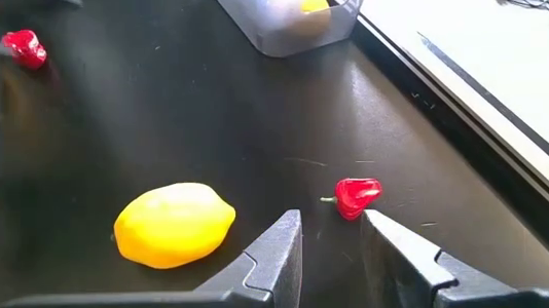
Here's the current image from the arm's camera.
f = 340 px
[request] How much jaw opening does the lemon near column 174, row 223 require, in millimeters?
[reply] Around 47 mm
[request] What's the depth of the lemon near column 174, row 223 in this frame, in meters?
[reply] Around 0.192 m
